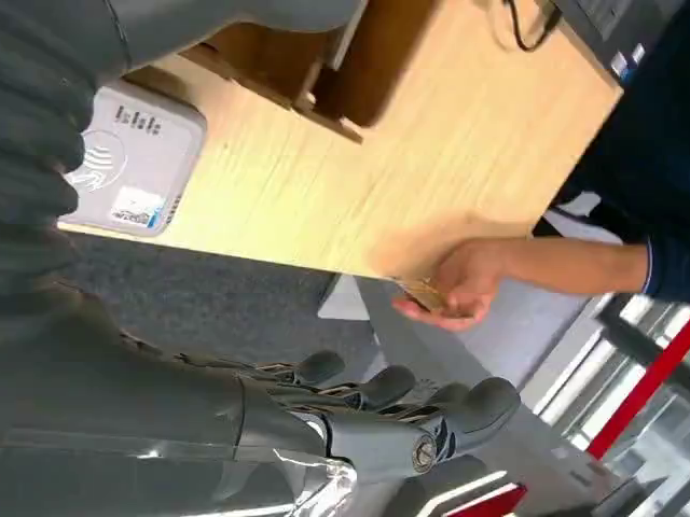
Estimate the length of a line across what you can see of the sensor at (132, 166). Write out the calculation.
Real size ≈ 8.4 cm
Opposite edges: (109, 229), (160, 94)
Size in the image = √((160 − 109)² + (229 − 94)²) = 144 px
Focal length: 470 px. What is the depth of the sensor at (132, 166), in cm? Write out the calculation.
Depth = focal length × real size ÷ size in the image = 470 × 8.4 ÷ 144 = 27.4 cm
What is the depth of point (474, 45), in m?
0.38
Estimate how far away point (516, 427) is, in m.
1.16
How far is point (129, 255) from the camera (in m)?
1.11
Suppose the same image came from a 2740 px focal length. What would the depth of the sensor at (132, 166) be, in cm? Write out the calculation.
Depth = focal length × real size ÷ size in the image = 2740 × 8.4 ÷ 144 = 159.8 cm
